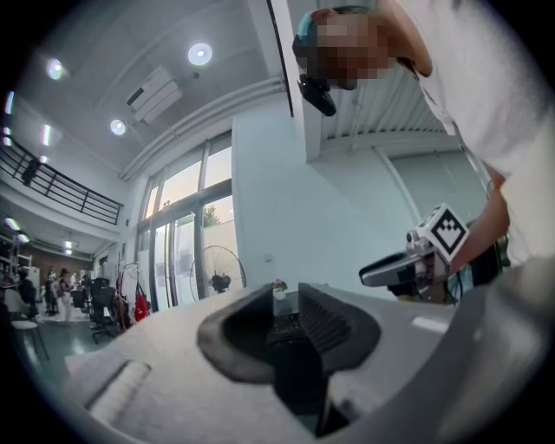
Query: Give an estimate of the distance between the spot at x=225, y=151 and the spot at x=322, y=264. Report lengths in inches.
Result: 117.0 in
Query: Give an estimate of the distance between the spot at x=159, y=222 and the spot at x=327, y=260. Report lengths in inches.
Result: 136.8 in
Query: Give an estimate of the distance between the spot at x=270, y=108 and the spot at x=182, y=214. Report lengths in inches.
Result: 113.3 in
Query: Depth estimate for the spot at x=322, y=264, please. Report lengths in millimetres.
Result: 1329 mm
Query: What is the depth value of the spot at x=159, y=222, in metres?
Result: 2.375 m
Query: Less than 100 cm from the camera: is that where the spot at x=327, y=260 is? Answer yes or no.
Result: No
